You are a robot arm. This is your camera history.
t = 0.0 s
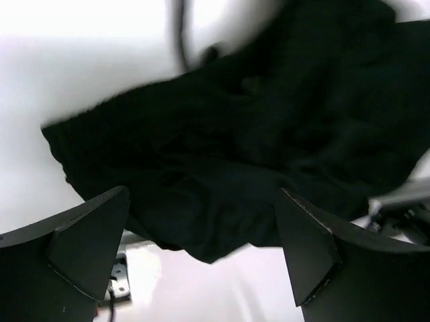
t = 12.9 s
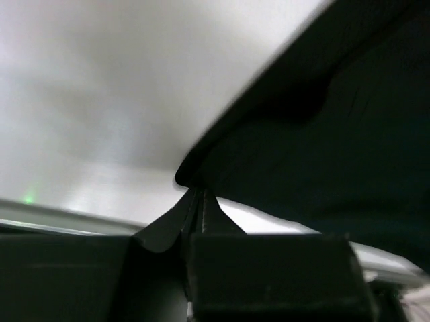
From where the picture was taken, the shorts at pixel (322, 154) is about 15.0 cm away.
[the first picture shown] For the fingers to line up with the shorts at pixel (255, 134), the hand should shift 4.5 cm right.
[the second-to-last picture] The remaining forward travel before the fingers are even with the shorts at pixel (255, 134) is 8.6 cm.
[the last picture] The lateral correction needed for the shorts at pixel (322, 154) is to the right.
